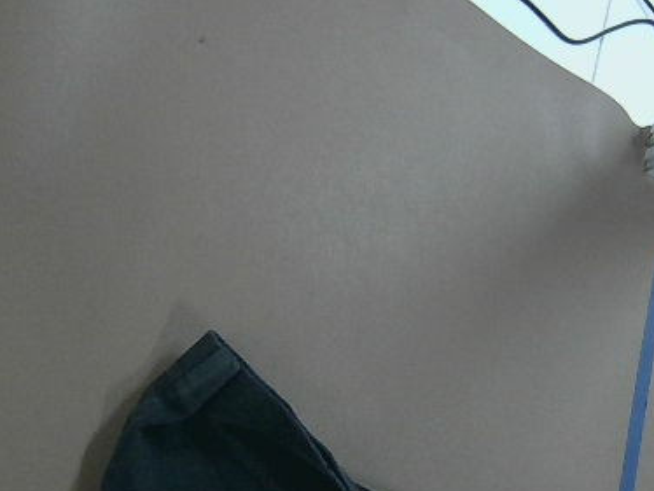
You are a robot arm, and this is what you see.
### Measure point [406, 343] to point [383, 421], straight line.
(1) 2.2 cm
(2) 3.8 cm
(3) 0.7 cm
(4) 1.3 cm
2

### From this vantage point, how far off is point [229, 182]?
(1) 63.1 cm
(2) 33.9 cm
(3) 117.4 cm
2

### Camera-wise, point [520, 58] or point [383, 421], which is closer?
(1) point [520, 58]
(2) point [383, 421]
2

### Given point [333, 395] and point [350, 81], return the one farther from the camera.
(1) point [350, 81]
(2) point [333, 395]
1

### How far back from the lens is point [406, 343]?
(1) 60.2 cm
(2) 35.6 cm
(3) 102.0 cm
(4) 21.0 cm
2

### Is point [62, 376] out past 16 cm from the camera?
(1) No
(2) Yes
2

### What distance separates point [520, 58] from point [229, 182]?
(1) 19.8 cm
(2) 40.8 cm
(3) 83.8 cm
1

